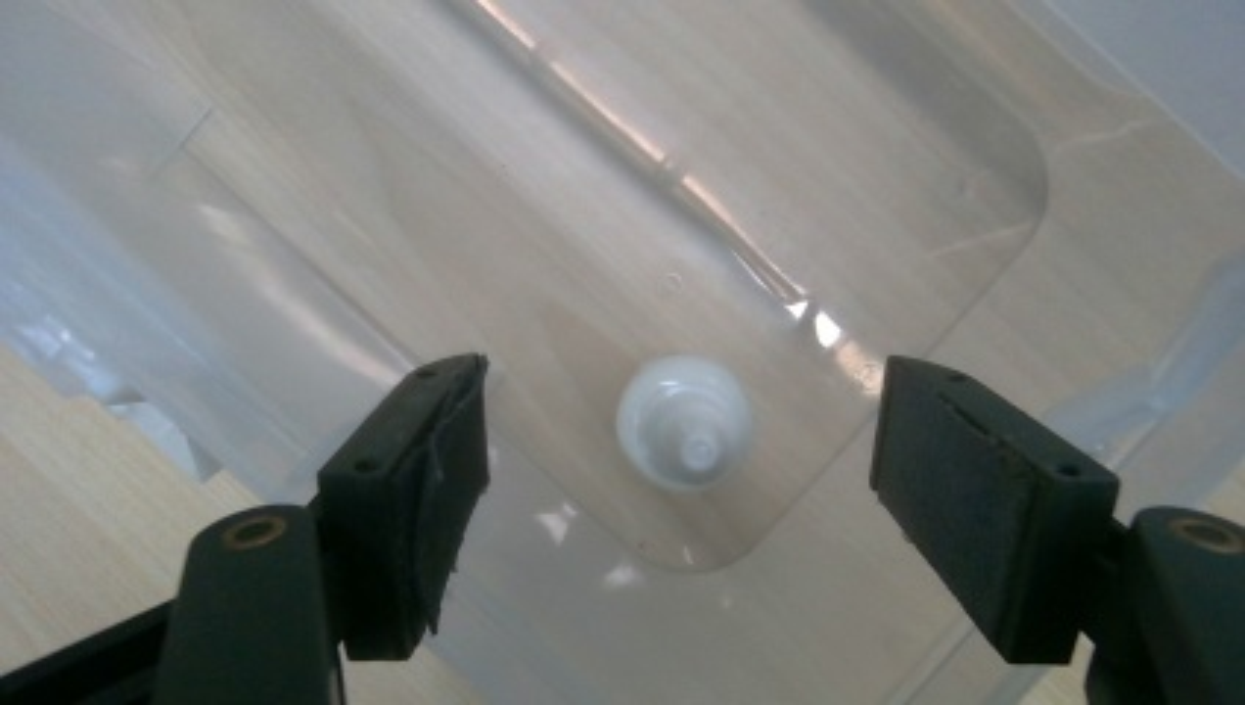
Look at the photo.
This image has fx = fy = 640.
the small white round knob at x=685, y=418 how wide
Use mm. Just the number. 40
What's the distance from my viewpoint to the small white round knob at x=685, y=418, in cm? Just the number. 19.6
